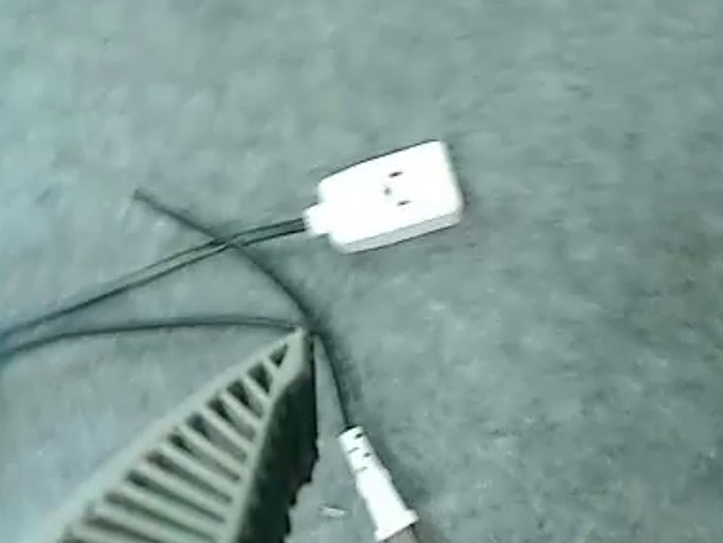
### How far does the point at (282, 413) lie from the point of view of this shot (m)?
Looks like 0.105 m.

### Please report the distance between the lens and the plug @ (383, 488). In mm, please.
That's 302 mm.

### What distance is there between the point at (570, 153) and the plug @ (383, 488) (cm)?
Approximately 14.9 cm.

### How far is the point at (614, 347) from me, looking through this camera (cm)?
The point at (614, 347) sits about 32.3 cm away.

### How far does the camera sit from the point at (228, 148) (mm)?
353 mm from the camera.

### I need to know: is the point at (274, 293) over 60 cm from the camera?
No.

